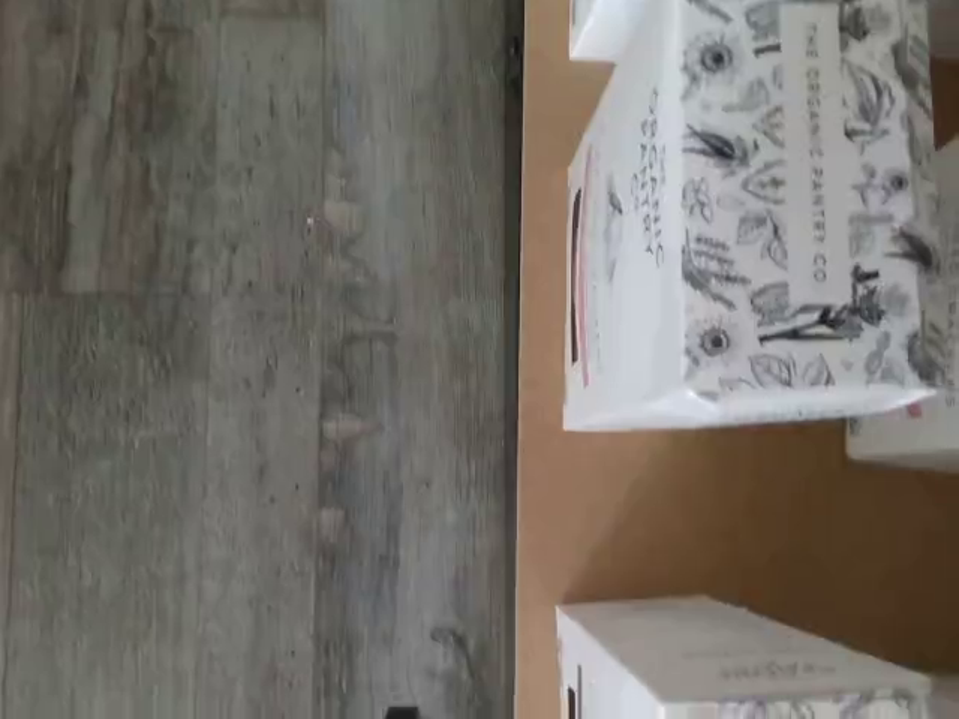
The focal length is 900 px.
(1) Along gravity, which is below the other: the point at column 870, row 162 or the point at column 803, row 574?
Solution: the point at column 803, row 574
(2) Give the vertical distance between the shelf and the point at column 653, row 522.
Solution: 0.0cm
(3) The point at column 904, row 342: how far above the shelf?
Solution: 18.8cm
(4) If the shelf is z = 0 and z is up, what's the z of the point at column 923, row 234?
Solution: 18.5cm
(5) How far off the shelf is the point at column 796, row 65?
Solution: 18.4cm
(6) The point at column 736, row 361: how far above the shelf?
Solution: 18.5cm
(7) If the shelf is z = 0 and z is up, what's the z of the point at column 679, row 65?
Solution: 18.1cm
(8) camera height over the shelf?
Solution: 39.3cm
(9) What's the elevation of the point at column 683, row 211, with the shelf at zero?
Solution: 18.2cm
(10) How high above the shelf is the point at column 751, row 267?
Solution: 18.5cm
